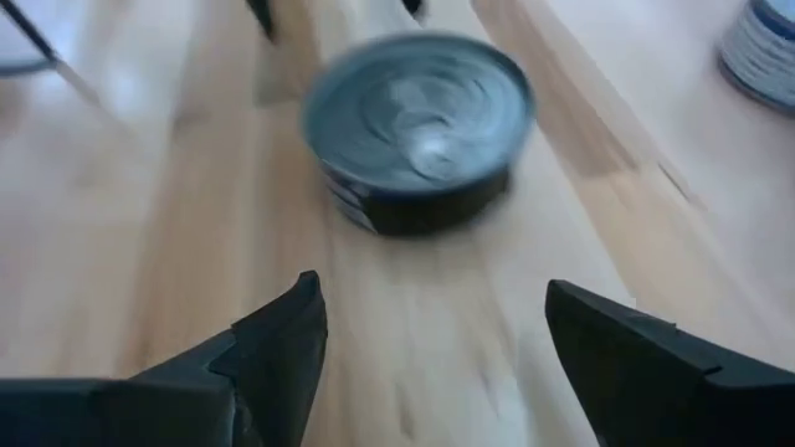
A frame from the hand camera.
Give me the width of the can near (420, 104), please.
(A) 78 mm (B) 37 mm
A
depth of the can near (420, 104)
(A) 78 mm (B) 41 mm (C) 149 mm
C
